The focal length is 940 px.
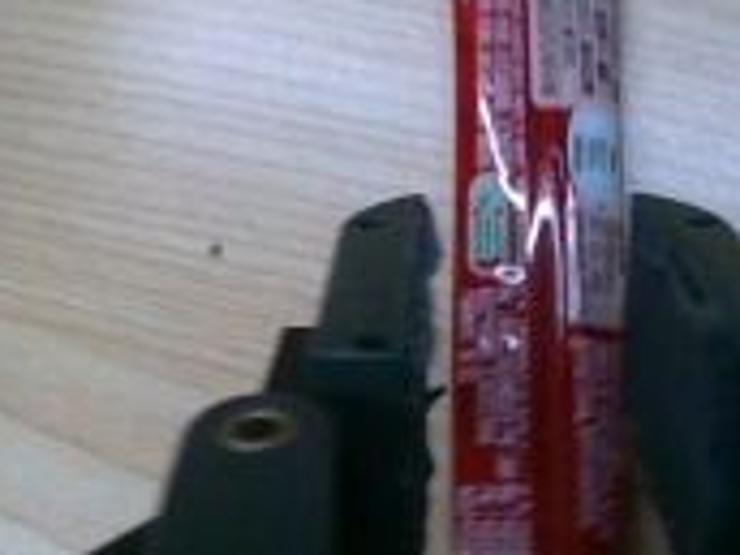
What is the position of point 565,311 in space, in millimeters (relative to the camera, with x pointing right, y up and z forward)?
(20, -3, 96)

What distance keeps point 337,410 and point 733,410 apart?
31 mm

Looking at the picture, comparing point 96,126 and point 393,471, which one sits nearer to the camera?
point 393,471

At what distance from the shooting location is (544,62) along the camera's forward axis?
128 millimetres

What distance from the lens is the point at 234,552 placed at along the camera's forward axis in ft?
0.19

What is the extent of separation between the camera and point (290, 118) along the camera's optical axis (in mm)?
143

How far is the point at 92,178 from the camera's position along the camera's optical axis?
0.489ft

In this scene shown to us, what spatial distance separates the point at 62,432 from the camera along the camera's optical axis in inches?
5.50

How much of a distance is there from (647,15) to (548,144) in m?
0.04

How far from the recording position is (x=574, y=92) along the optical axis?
12.6 centimetres

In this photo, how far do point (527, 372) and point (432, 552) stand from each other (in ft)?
0.12

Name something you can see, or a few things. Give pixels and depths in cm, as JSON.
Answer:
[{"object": "flat red foil stick sachet", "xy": [531, 316], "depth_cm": 9.6}]

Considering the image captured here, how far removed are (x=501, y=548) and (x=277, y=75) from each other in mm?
78

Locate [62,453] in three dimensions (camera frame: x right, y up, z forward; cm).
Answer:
(-4.3, -2.5, 13.9)

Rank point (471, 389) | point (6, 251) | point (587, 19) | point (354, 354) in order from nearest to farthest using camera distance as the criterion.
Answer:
point (354, 354), point (471, 389), point (587, 19), point (6, 251)

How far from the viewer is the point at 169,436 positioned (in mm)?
136

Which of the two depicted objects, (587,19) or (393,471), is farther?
(587,19)

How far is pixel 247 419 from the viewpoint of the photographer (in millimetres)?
72
